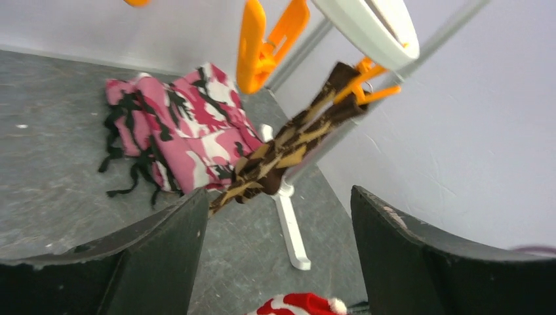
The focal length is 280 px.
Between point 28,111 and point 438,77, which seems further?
point 438,77

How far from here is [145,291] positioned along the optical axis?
7.8 cm

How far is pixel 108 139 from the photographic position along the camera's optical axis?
45.0 centimetres

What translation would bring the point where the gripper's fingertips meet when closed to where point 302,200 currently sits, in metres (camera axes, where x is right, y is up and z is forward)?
(0.051, -0.085, 0.552)

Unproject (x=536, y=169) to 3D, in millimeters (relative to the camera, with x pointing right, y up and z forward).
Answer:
(517, -23, 571)

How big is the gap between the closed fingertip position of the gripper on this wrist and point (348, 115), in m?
0.133

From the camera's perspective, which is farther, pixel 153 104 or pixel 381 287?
pixel 153 104

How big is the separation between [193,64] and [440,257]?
2.421ft

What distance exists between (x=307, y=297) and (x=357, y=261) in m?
0.521

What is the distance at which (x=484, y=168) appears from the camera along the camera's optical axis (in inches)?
24.61

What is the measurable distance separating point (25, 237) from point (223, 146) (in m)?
0.331

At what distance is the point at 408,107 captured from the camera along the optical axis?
0.712m

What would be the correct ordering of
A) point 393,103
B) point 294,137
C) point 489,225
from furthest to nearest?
point 393,103, point 489,225, point 294,137

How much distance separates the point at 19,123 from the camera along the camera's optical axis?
392 millimetres

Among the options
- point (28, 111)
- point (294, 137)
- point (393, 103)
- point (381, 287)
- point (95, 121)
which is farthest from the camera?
point (393, 103)

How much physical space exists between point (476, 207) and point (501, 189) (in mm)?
64

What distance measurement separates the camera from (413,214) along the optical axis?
2.377 ft

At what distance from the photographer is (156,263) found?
0.277ft

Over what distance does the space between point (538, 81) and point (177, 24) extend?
74.2 centimetres

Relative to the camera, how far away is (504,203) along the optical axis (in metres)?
0.608

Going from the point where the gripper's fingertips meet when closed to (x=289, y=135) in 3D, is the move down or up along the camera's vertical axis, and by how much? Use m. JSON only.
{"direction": "up", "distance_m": 0.043}

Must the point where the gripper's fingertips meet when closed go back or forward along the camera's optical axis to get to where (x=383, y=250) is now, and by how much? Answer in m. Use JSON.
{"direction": "back", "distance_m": 0.052}

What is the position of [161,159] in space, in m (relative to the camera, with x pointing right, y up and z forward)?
(-0.201, -0.002, 0.469)

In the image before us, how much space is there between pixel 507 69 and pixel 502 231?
1.140ft

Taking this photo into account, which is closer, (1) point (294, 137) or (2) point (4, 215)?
(1) point (294, 137)

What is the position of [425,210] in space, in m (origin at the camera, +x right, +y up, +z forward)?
(0.359, -0.130, 0.707)

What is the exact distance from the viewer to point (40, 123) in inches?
16.09
